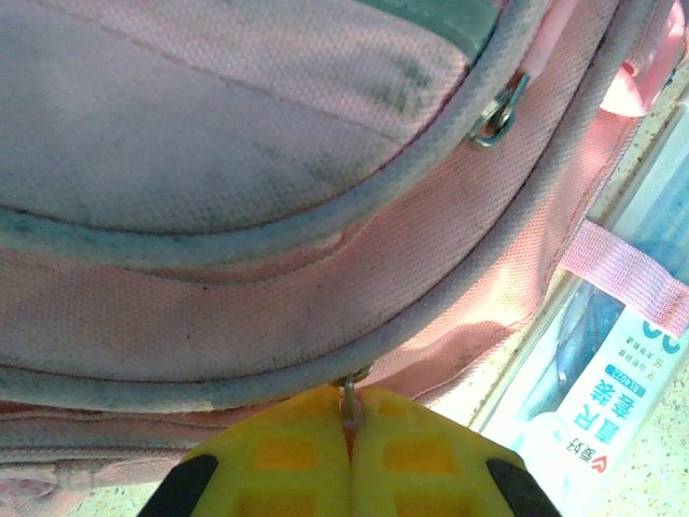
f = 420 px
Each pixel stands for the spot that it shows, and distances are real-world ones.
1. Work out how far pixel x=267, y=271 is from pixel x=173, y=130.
2.7 centimeters.
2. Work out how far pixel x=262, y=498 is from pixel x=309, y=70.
6.1 centimeters.
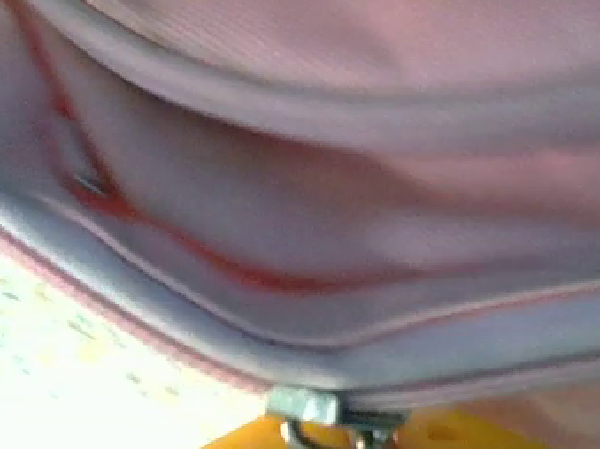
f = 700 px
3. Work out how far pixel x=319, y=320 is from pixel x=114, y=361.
10.8 centimeters.
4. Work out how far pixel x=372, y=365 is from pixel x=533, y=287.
2.1 centimeters.
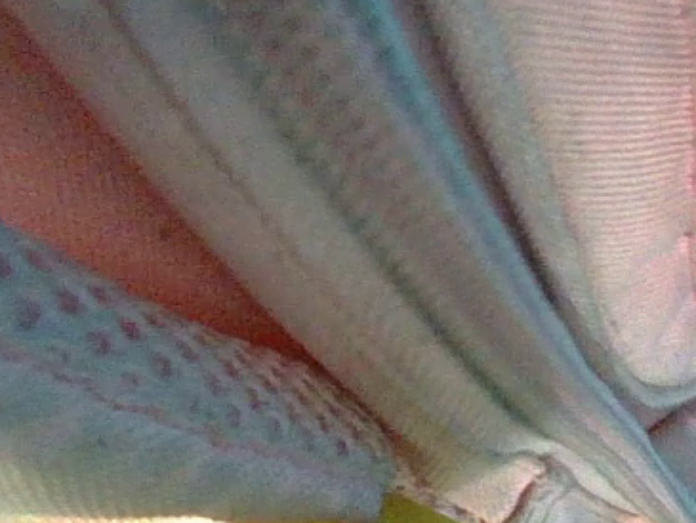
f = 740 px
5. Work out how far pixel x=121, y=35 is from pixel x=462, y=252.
4.1 centimeters.
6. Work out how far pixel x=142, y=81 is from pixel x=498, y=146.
4.1 centimeters.
